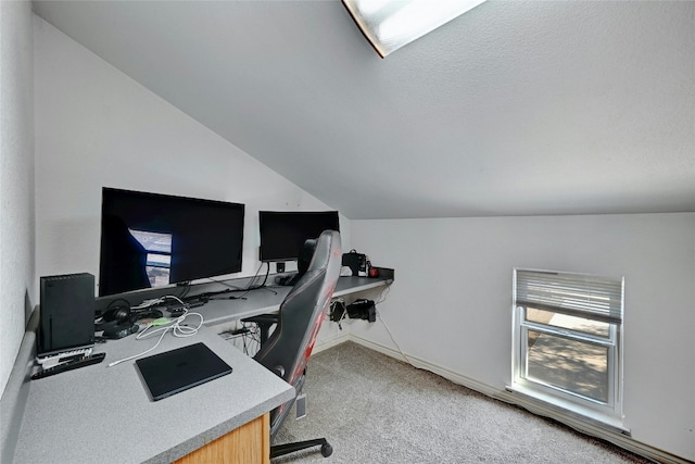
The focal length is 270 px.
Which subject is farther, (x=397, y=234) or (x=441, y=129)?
(x=397, y=234)

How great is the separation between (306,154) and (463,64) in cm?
124

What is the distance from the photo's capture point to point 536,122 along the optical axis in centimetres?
118

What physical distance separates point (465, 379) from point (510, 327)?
612 millimetres

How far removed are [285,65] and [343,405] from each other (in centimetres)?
222

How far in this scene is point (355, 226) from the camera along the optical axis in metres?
3.09

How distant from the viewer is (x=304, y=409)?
172cm

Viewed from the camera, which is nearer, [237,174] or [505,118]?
[505,118]

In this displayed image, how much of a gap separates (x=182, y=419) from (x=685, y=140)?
77.5 inches

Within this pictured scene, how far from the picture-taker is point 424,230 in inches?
99.0

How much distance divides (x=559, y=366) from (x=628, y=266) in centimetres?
85

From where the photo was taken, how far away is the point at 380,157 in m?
1.78

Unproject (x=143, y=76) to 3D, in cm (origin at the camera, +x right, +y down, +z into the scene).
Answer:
(-130, -99, 169)

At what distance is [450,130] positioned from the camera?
4.53 ft

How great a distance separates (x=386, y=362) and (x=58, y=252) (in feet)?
8.47

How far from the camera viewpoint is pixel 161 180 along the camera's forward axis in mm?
1841

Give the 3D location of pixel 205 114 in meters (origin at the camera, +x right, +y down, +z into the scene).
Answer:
(-1.02, -0.84, 1.91)

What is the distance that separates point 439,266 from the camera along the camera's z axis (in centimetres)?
242

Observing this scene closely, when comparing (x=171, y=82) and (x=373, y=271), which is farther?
(x=373, y=271)

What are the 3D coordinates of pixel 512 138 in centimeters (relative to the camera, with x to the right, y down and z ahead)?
(81, -46, 130)

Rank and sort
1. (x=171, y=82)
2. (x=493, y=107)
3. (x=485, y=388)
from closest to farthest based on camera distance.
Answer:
(x=493, y=107), (x=171, y=82), (x=485, y=388)

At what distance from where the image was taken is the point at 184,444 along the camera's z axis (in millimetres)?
601

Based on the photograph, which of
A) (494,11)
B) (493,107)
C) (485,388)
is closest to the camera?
(494,11)
